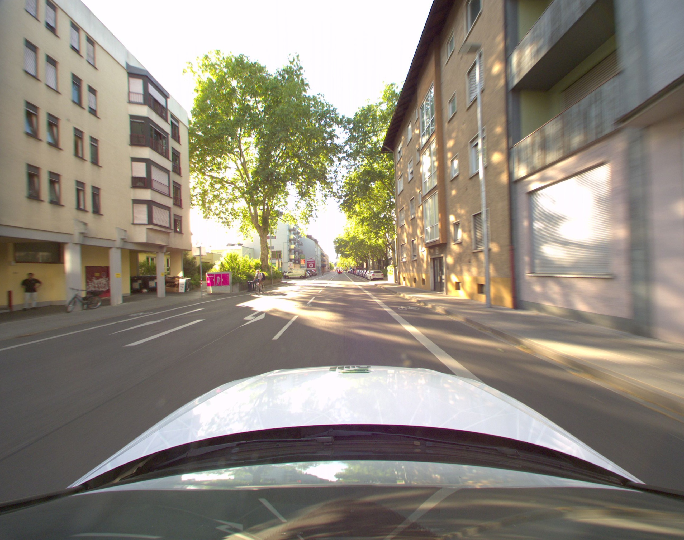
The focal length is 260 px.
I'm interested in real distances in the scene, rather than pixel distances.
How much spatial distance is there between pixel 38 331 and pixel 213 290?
1391cm

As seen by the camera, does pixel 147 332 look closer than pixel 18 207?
Yes

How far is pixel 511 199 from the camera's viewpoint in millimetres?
7908

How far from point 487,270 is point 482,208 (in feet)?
7.65

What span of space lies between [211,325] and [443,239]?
1071 cm

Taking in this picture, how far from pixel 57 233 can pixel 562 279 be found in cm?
1965

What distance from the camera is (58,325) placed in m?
9.12

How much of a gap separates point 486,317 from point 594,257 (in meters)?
2.58

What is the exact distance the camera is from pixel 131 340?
626 cm

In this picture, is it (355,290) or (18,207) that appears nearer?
(18,207)

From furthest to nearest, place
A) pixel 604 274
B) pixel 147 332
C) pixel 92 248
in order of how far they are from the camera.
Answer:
pixel 92 248, pixel 147 332, pixel 604 274

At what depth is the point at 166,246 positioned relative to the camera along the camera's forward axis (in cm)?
1950

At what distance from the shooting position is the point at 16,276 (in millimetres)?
12666

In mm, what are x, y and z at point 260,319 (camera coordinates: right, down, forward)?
(-2731, 1583, 8059)

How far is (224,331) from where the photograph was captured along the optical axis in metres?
6.59

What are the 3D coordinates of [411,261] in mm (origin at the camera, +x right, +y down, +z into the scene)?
(4834, -548, 19229)

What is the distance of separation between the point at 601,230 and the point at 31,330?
16263mm

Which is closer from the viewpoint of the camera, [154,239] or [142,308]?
[142,308]

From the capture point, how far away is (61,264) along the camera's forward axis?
561 inches

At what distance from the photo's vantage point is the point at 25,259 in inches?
513

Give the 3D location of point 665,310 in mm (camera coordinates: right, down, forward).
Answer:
(5390, 703, 4321)

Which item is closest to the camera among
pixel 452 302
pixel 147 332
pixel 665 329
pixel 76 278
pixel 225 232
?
pixel 665 329

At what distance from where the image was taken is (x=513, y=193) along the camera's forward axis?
25.9 feet
